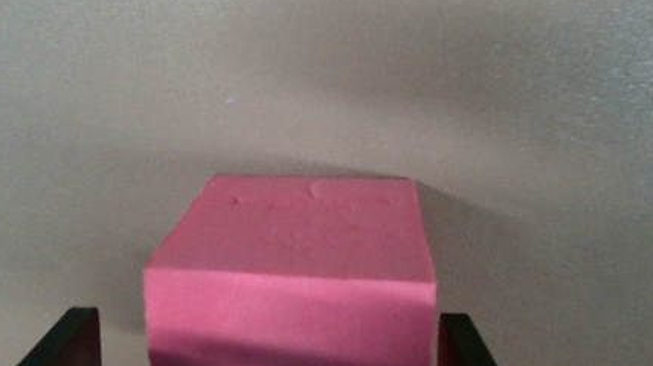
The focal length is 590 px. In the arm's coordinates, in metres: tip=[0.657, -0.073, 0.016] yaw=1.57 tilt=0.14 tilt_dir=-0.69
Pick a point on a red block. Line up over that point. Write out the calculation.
Red block: pixel (290, 337)
Going straight down, the gripper lands at: (269, 344)
Gap right in the image ≈ 0.011 m
Gap up in the image ≈ 0.026 m
Image right, in the arm's axes = (cos(yaw), sin(yaw)) = (cos(1.57), sin(1.57)) = (0.001, 1.000)
Image up, in the arm's axes = (-sin(yaw), cos(yaw)) = (-1.000, 0.001)
Move = gap right × image right + gap up × image up = 0.011 × (0.001, 1.000) + 0.026 × (-1.000, 0.001) = (-0.026, 0.011) m
Goal = tip + move = (0.657, -0.073) + (-0.026, 0.011) = (0.631, -0.062) m
Distance to move = √((-0.026)² + 0.011²) = 0.028 m
Already lined up (within 0.02 m)? 0.028 ≥ 0.02, so no
